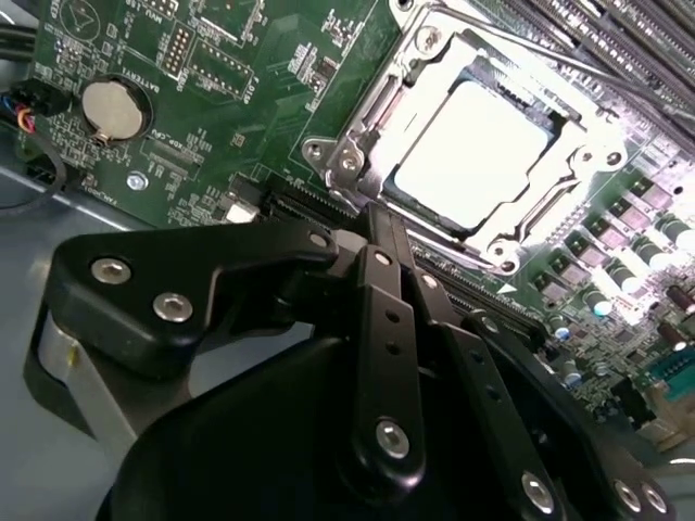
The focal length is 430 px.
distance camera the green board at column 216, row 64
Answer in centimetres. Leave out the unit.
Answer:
14.4
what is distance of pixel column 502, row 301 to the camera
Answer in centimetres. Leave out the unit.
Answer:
19.5
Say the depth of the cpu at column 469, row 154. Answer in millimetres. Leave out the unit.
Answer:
151
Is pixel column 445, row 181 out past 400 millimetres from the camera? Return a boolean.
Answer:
False
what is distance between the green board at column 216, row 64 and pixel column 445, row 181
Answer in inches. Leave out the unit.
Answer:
3.5
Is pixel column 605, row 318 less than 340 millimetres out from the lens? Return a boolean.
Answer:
True
